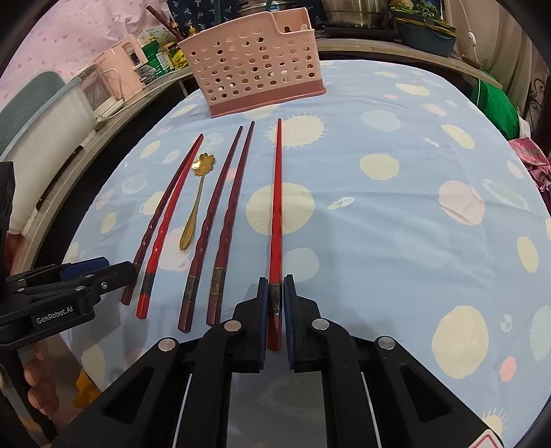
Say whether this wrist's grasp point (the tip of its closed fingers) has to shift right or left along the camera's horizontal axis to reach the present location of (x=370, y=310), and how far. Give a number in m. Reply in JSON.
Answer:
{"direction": "right", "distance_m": 0.052}

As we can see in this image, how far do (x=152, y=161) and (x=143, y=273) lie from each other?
0.644 ft

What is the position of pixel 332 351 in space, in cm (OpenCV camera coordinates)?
(1.9, 4.0, 6.2)

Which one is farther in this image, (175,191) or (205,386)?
(175,191)

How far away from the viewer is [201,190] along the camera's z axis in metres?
0.199

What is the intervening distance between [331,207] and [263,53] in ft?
0.772

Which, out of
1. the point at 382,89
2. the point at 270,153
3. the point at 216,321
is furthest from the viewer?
the point at 382,89

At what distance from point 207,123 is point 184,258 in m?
0.236

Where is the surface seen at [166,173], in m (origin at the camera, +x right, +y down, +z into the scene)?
(-0.141, -0.075, 0.240)

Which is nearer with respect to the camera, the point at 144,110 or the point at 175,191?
the point at 175,191

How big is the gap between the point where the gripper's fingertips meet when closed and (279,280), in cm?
0.6

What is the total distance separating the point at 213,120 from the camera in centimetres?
29.1

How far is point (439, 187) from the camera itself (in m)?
0.135

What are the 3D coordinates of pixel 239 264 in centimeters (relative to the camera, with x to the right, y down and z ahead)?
(-2.6, 2.2, 14.4)

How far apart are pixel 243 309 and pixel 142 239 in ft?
0.511

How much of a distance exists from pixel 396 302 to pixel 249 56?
1.034ft

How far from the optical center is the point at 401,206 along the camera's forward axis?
136 mm

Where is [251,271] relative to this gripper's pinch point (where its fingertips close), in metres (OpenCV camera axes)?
(-0.018, -0.010, 0.010)

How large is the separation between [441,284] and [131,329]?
0.754 ft

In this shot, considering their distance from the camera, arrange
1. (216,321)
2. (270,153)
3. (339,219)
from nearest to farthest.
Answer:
(216,321), (339,219), (270,153)

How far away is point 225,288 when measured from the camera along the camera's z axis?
0.446 ft

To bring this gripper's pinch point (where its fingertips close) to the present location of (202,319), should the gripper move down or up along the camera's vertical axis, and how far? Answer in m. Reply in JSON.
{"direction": "down", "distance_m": 0.021}

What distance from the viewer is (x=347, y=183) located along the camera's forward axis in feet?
0.524

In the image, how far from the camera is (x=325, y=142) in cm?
19.4

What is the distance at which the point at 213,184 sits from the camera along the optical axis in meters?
0.200

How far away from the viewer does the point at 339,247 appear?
0.133 metres

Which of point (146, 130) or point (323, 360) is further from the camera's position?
point (146, 130)
